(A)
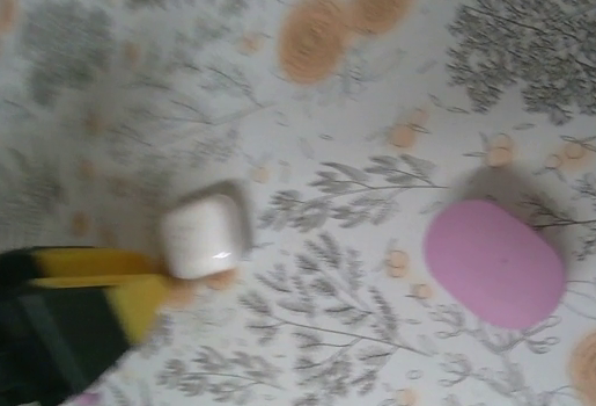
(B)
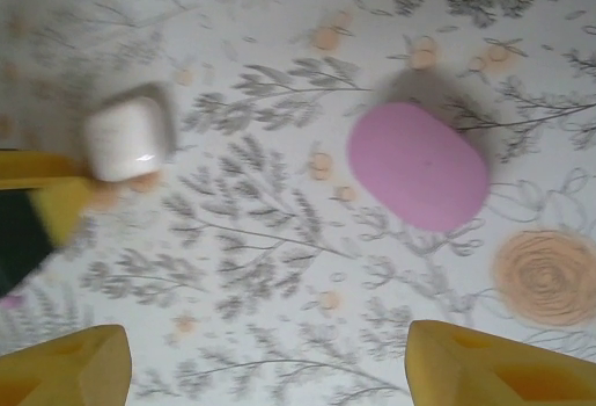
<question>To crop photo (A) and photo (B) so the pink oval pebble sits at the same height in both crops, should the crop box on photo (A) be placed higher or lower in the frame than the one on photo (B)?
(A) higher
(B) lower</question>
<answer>(B) lower</answer>
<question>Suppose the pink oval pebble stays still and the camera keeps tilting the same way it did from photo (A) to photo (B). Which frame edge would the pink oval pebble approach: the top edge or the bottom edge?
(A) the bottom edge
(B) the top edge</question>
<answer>(B) the top edge</answer>
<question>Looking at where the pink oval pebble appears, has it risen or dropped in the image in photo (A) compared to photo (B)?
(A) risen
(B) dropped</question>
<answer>(B) dropped</answer>
